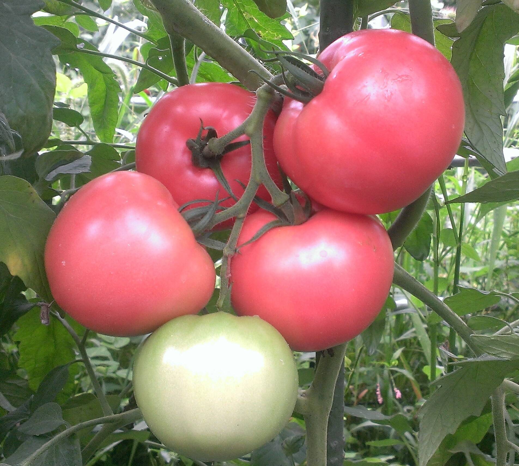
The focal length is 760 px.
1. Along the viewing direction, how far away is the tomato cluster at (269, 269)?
Roughly 34.6 cm.
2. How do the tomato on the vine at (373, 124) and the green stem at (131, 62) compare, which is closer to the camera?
Closer: the tomato on the vine
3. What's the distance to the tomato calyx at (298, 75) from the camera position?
Looks like 33.6 cm.
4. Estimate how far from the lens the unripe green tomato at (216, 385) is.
The camera is 31.8 cm from the unripe green tomato at (216, 385).
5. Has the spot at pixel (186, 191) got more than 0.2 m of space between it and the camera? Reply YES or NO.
YES.
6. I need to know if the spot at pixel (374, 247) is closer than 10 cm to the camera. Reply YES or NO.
NO.
